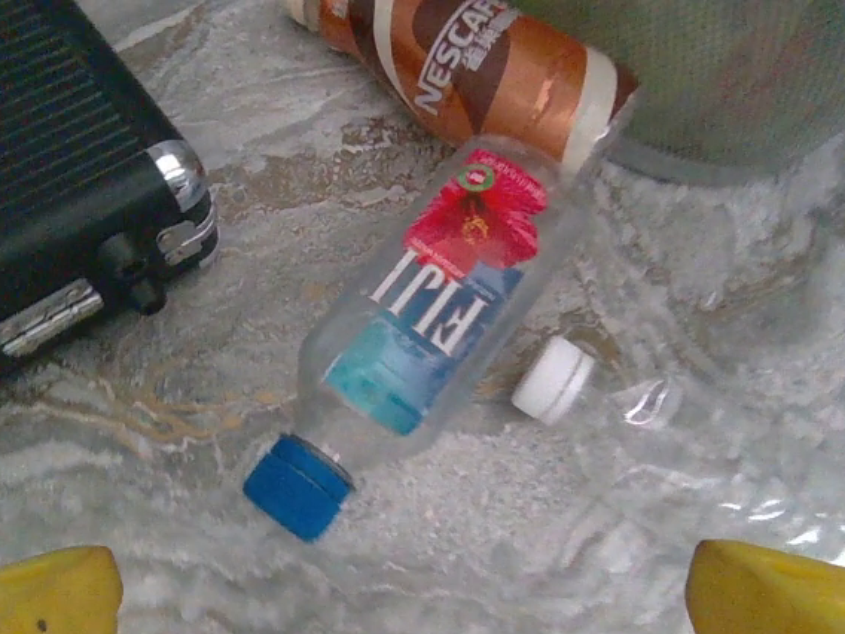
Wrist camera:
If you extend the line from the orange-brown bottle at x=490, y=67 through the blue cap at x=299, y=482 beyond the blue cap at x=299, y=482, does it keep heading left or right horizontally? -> Left
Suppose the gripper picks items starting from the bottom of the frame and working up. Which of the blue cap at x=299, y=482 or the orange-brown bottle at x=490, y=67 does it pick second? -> The orange-brown bottle
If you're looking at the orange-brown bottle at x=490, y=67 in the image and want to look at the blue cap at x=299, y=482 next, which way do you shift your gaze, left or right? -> Left
